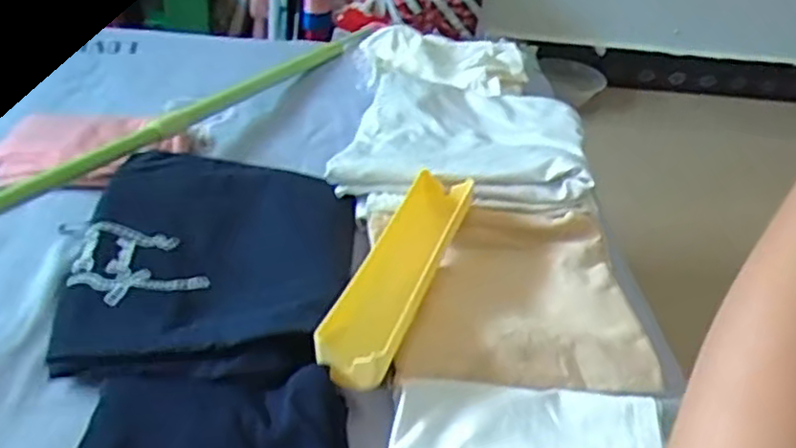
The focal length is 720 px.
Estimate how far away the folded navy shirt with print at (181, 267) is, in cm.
64.2
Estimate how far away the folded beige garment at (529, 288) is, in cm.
65.5
